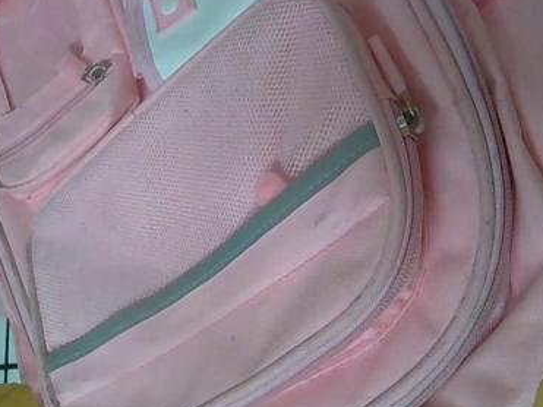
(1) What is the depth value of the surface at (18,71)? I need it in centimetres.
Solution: 36 centimeters.
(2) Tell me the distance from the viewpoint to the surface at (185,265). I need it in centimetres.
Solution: 25 centimeters.
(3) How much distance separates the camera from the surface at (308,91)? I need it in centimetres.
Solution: 22 centimeters.
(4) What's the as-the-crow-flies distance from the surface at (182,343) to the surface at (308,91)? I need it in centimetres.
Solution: 12 centimeters.
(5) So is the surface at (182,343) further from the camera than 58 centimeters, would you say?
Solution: Nope.
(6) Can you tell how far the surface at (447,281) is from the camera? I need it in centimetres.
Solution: 18 centimeters.
